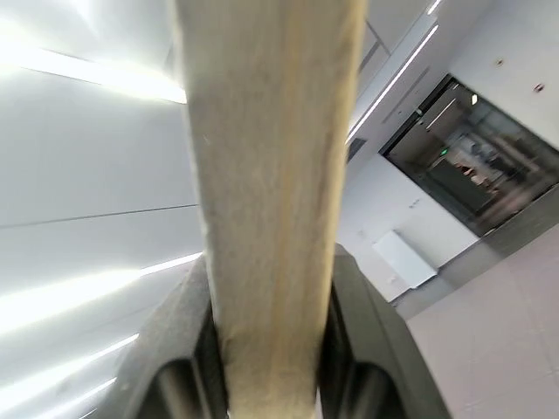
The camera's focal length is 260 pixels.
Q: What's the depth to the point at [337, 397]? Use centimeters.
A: 5.9 centimeters
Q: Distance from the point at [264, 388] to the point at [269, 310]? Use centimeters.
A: 2.3 centimeters
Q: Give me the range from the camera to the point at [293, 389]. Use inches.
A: 2.6 inches
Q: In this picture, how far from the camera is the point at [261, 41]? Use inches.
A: 2.1 inches
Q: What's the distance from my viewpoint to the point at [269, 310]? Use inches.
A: 2.4 inches
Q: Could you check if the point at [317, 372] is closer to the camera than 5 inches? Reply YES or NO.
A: YES
